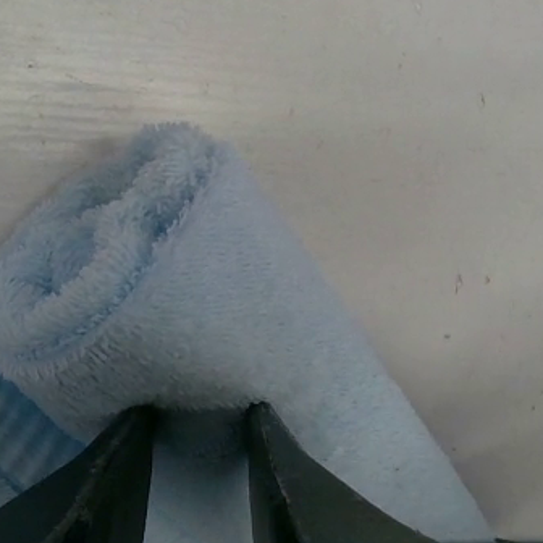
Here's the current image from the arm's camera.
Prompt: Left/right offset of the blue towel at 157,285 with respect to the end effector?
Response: Just about 8 millimetres left.

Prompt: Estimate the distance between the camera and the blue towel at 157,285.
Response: The depth is 131 millimetres.

